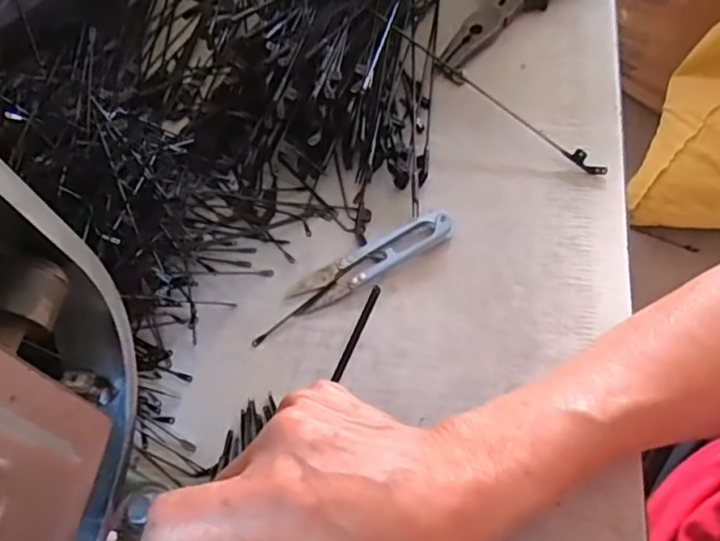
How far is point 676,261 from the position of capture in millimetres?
1172

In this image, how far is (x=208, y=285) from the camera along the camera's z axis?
36.3cm

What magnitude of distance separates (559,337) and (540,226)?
0.070 metres

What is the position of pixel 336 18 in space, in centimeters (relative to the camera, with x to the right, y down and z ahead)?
(-1.4, -15.6, 39.2)

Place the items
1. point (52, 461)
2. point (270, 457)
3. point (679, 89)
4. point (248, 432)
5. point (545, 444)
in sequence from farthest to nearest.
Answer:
point (679, 89), point (248, 432), point (545, 444), point (270, 457), point (52, 461)

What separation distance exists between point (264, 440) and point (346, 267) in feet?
0.489

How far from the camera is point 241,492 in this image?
21.3cm

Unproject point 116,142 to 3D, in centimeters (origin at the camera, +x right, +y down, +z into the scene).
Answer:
(-13.1, -6.9, 34.2)

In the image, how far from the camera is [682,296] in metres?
0.285

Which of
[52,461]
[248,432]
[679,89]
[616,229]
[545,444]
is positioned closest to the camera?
[52,461]

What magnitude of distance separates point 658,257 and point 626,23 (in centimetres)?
44.5

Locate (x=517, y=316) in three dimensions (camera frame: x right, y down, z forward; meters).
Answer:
(0.085, 0.025, 0.342)

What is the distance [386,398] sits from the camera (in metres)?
0.327

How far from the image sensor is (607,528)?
28.6cm

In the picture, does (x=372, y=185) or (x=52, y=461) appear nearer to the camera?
(x=52, y=461)

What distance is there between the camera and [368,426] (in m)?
0.247

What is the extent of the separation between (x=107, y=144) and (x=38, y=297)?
0.609 ft

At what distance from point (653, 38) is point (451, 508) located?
121.9 centimetres

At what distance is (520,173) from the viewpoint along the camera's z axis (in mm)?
388

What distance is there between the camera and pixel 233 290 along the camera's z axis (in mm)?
362

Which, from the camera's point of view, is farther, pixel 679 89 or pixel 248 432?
pixel 679 89

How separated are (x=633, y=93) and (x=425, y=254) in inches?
45.71

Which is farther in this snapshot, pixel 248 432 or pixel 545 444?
pixel 248 432
